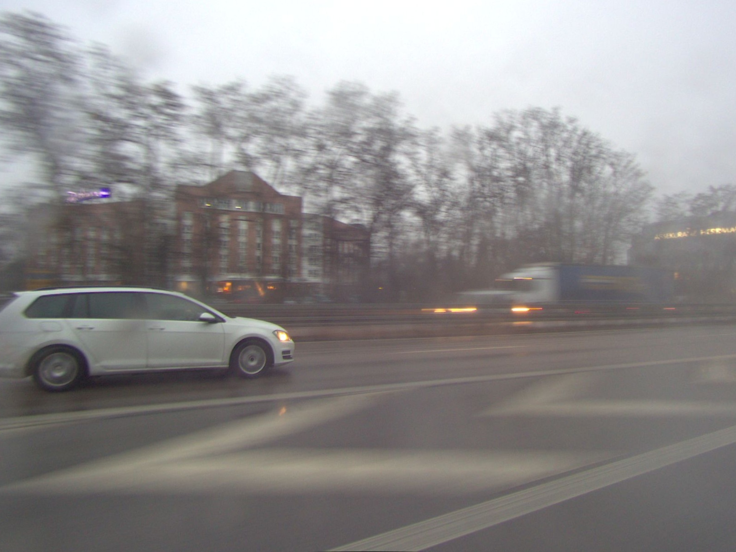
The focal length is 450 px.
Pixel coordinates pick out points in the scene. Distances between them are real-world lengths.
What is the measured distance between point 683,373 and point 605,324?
13.5m

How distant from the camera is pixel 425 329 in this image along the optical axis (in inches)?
713

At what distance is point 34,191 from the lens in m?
30.3

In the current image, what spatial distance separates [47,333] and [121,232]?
29.5m

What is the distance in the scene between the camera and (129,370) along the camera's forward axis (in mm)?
6645

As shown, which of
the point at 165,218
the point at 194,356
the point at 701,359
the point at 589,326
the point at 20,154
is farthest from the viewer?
the point at 165,218

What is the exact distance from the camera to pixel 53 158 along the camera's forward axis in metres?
32.0

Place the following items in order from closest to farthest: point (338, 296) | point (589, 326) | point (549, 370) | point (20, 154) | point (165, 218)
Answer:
point (549, 370), point (589, 326), point (20, 154), point (165, 218), point (338, 296)

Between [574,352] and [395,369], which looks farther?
[574,352]

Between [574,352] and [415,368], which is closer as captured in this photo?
[415,368]

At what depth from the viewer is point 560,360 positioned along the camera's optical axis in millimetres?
9577

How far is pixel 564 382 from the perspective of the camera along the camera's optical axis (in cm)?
726

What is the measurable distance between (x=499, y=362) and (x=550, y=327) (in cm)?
1091

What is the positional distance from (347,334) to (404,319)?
2138mm

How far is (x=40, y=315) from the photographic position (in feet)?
20.6

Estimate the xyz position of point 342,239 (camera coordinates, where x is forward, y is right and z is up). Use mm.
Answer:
(39044, -2130, 2994)

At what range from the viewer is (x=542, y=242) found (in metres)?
44.8

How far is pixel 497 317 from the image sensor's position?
60.2ft

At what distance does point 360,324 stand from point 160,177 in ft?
71.2

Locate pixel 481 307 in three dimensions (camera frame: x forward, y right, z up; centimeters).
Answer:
(1814, 458, -121)

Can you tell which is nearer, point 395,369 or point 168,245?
point 395,369

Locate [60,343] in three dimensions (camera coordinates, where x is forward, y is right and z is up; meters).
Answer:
(6.26, -4.23, -0.90)

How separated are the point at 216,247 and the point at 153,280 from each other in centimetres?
566
